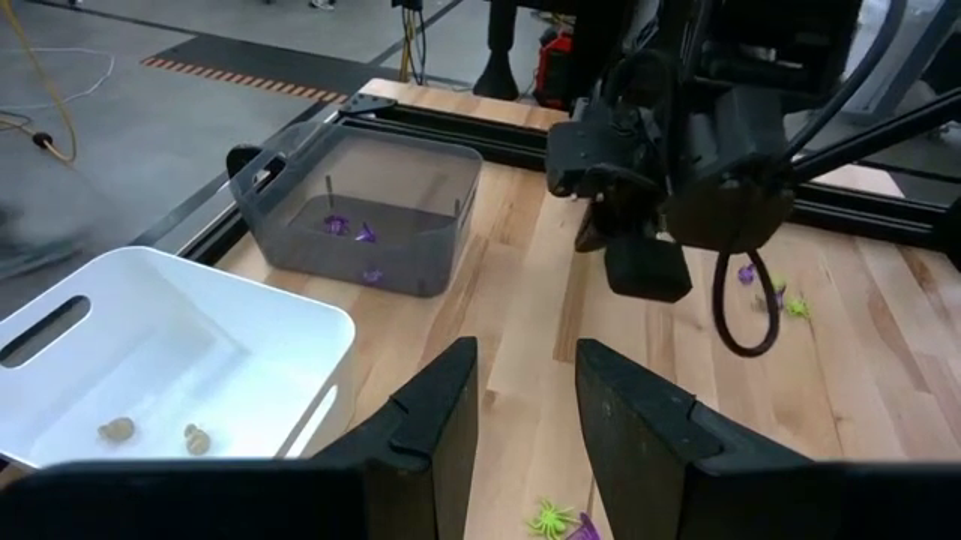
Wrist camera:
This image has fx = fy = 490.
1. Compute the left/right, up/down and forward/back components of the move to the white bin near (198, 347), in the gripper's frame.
Left 8.9 inches; down 4.8 inches; forward 8.9 inches.
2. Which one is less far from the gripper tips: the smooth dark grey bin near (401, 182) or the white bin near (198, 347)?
The white bin.
